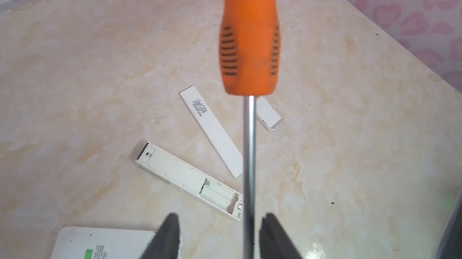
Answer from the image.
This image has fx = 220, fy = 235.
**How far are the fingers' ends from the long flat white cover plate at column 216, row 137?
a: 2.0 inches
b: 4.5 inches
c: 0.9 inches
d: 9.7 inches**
d

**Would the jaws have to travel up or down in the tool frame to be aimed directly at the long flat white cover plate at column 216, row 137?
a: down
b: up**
a

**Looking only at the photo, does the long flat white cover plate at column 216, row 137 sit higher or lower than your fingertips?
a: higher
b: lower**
a

